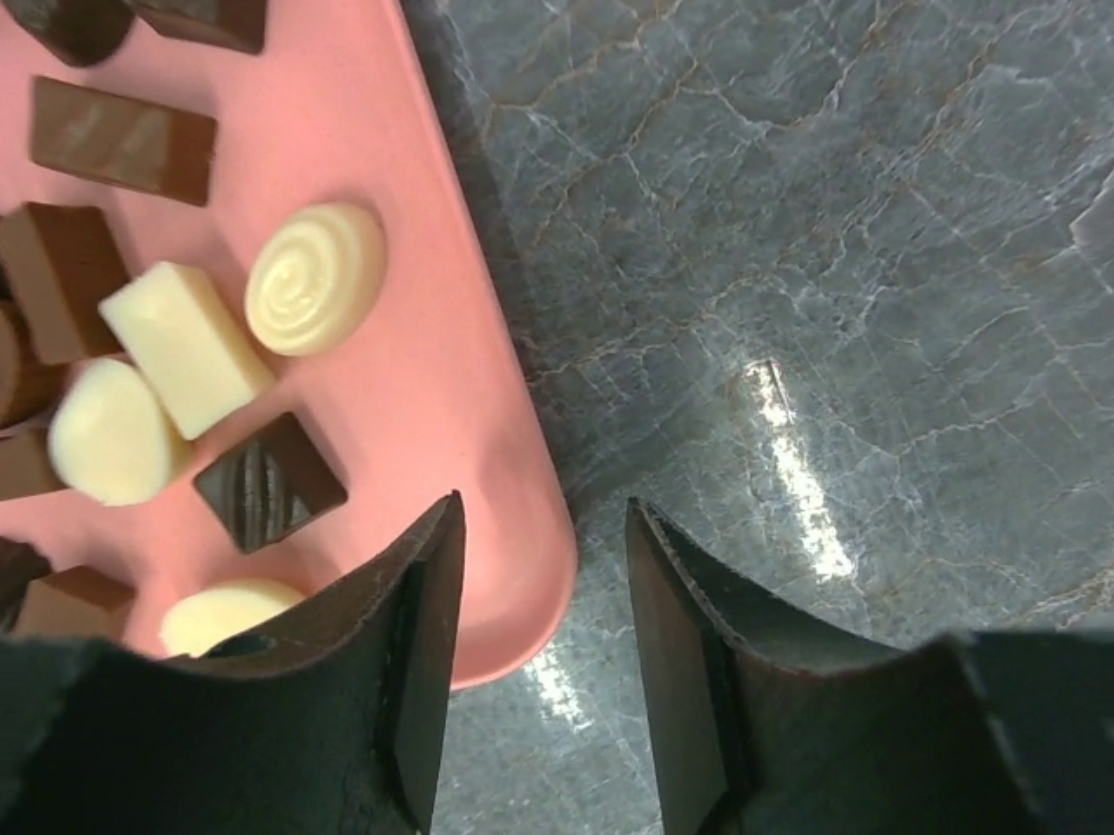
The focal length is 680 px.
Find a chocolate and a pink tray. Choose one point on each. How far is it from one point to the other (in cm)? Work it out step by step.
Chocolate: pixel (91, 134), depth ~ 14.6 cm
Pink tray: pixel (420, 413), depth ~ 16.5 cm
Gap across the image ~ 9.1 cm
Depth gap = 16.5 - 14.6 = 1.9 cm
Total distance = sqrt(gap across the image**2 + depth gap**2) = sqrt(9.1**2 + 1.9**2) = 9.3 cm
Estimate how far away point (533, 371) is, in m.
0.162
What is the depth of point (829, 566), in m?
0.163
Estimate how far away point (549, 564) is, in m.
0.167
